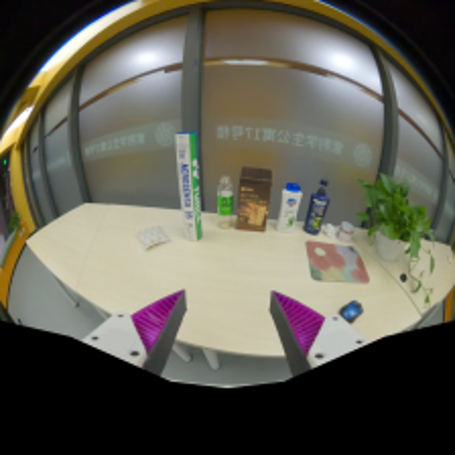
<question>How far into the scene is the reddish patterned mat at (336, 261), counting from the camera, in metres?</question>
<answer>~0.564 metres</answer>
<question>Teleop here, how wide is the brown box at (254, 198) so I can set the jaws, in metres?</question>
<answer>~0.113 metres</answer>
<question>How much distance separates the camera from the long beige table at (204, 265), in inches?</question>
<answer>~22.2 inches</answer>
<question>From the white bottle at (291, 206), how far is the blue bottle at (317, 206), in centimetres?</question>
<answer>~11.0 centimetres</answer>
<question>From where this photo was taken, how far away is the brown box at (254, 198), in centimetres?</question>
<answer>~64.0 centimetres</answer>
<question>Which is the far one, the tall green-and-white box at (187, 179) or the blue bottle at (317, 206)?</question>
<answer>The blue bottle</answer>
